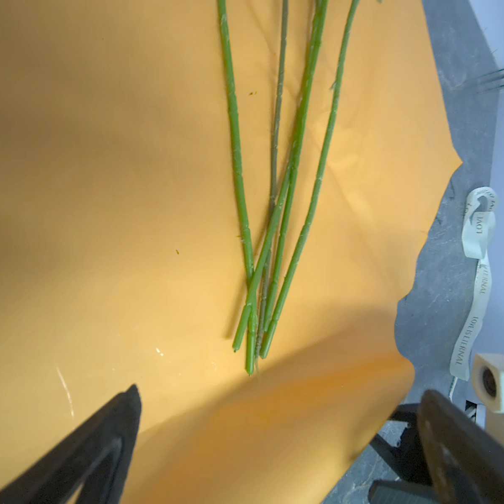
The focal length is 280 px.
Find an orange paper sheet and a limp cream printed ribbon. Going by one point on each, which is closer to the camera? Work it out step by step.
Orange paper sheet: pixel (55, 275), depth: about 13.7 cm
Limp cream printed ribbon: pixel (478, 221), depth: about 53.7 cm
Comparison: 13.7 < 53.7
Closer to the camera: orange paper sheet
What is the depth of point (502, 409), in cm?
18.9
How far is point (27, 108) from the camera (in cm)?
12.6
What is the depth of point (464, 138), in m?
0.487
